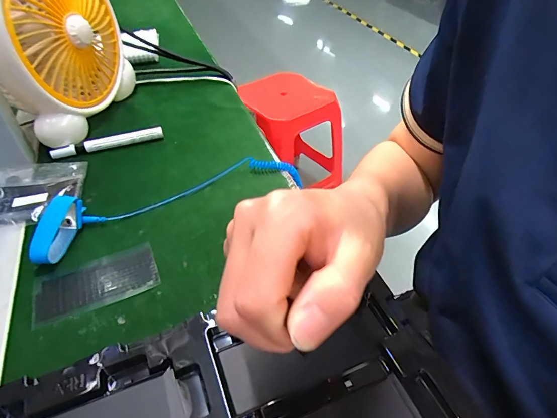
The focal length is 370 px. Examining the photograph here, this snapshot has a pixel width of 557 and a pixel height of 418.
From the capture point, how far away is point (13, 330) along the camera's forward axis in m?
0.31

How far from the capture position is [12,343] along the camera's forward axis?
30.5 centimetres

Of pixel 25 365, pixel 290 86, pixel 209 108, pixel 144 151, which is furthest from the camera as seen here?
pixel 290 86

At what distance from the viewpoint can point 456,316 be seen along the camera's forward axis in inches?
11.00

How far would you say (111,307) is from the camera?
1.079 feet

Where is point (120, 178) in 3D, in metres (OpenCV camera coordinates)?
(-0.190, -0.037, 0.450)

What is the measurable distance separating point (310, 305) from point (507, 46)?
191mm

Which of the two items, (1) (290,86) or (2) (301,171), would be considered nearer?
(1) (290,86)

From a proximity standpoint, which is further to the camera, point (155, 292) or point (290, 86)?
point (290, 86)

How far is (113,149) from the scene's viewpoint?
50.4 cm

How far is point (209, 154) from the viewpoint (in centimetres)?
49.6

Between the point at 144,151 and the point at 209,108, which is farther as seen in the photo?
the point at 209,108

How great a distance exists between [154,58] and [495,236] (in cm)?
68.3

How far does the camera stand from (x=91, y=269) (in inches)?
14.26

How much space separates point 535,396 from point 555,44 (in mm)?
199

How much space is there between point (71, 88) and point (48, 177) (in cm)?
20.3

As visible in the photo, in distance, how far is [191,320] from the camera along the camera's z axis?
26.3cm

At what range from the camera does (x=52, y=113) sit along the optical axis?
1.591ft

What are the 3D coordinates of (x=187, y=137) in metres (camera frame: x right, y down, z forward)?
(-0.125, -0.098, 0.513)

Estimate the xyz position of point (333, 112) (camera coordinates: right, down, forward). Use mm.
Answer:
(186, -327, 1262)

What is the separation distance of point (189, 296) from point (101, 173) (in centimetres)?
21.6

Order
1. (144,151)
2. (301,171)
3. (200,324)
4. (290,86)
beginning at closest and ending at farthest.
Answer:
(200,324) → (144,151) → (290,86) → (301,171)

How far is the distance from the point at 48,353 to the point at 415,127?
0.37 m
